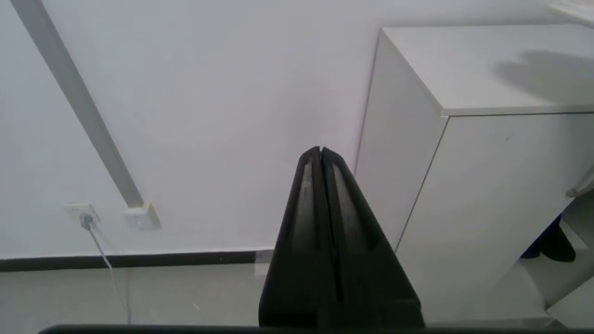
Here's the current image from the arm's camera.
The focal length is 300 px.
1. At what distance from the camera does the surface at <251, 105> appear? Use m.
0.590
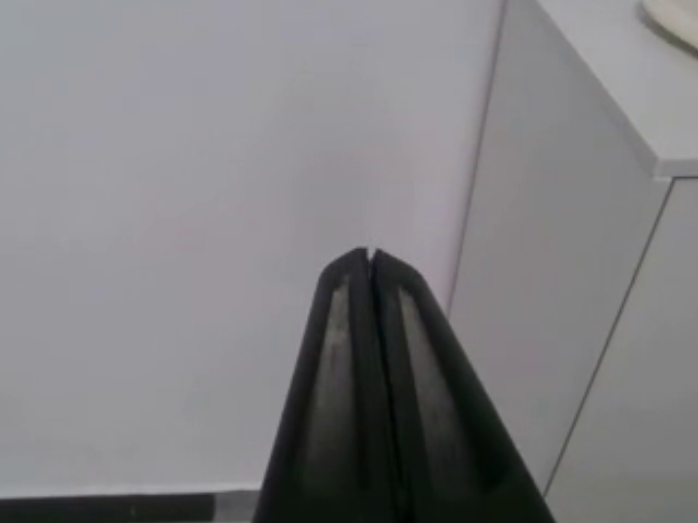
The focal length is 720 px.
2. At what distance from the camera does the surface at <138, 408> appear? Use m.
0.795
